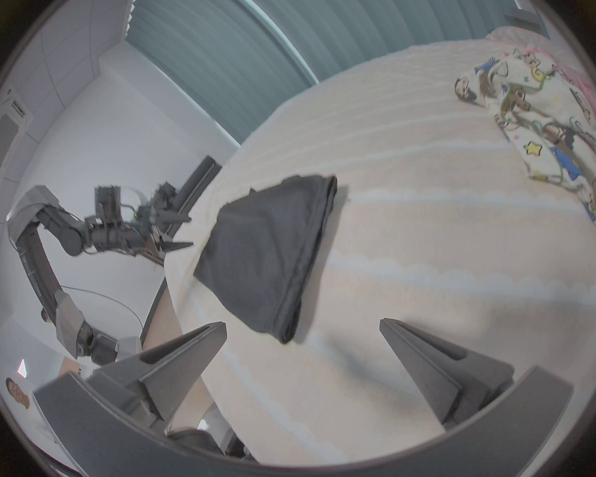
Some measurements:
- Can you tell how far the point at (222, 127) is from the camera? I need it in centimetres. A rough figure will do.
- 206 centimetres.
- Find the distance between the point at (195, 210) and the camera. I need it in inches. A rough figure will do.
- 31 inches.
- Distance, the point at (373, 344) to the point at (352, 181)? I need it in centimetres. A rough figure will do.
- 18 centimetres.
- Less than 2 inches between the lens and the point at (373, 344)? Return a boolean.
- False
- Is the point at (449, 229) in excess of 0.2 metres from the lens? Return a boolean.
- False
